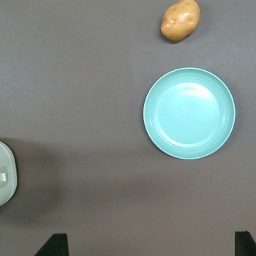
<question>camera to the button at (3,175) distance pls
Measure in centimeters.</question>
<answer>Roughly 63 cm</answer>
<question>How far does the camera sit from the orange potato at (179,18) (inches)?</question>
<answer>Roughly 22 in</answer>
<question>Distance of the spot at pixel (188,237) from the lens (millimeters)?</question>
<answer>Roughly 645 mm</answer>
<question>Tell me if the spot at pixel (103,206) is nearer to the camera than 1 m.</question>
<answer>Yes</answer>
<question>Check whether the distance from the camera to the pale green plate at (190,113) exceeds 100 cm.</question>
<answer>No</answer>
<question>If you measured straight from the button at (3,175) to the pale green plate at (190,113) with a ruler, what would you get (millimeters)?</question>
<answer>Roughly 418 mm</answer>
